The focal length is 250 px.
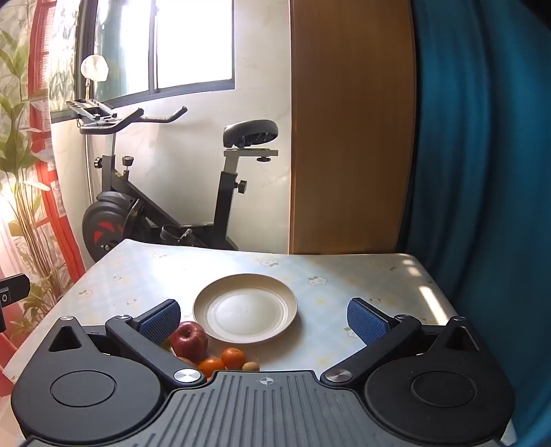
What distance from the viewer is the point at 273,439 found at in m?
0.038

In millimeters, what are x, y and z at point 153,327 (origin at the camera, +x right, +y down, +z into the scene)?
(-47, 37, 98)

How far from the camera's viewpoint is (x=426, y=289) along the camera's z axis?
508mm

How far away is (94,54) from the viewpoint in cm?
102.7

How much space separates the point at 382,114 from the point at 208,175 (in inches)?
36.59

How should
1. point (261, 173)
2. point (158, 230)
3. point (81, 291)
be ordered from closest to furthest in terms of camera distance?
point (81, 291)
point (158, 230)
point (261, 173)

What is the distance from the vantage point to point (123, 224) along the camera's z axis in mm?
1076

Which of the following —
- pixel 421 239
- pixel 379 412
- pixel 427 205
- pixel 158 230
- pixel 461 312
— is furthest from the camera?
pixel 158 230

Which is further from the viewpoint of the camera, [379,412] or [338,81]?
[338,81]

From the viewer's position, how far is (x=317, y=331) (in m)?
0.433

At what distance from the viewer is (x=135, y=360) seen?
0.066 metres

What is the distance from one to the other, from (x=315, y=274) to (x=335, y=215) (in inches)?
6.72

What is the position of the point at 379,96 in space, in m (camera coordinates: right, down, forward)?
(0.269, -0.339, 0.493)

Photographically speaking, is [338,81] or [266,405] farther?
[338,81]

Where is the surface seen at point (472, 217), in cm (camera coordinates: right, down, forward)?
(45.7, -5.1, 42.6)

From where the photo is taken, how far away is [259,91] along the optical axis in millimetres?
1038

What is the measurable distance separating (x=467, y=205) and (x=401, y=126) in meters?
0.247

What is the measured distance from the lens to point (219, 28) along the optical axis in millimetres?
998

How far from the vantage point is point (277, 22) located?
0.860 meters

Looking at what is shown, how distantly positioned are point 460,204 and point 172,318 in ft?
2.050

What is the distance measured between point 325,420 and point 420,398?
23mm

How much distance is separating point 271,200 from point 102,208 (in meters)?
0.849

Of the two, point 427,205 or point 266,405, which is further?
point 427,205
